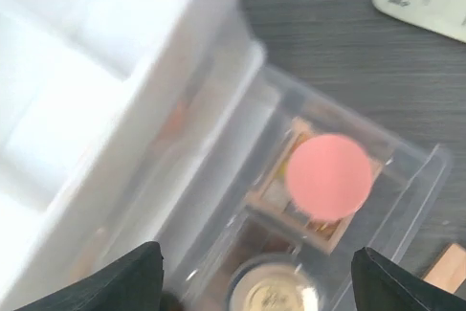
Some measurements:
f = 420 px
### A vertical line starts at the photo's centre and slides sideways. To reach a side edge without ever crossing the pink compact, which way should it slide, left or right?
left

### If the hand sits mid-frame, which side of it, left or right, has less room to spare because of the pink compact?
right

